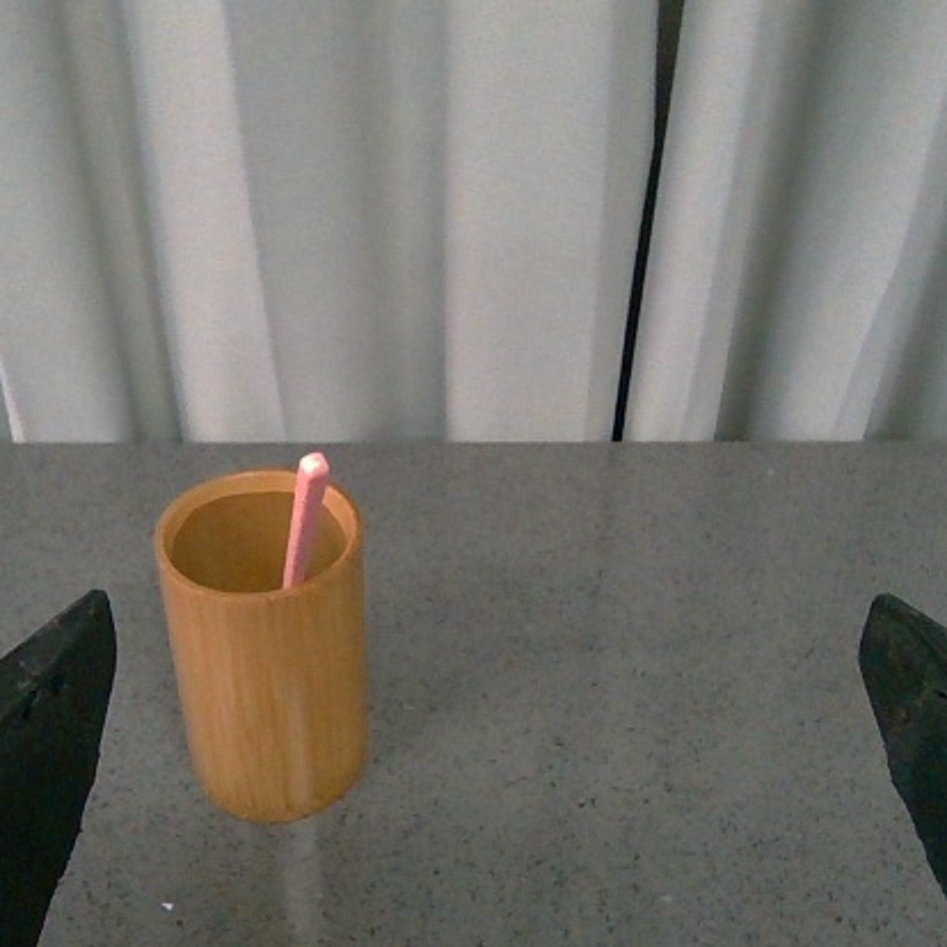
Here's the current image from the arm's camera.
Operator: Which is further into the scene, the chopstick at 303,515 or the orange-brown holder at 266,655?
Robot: The orange-brown holder is the farther one.
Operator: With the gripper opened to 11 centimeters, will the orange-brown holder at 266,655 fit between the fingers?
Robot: Yes.
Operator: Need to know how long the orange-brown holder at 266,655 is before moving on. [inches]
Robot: 5.9 inches or so.
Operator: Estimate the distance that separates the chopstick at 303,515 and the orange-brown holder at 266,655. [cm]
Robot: Around 8.2 centimeters, point to point.
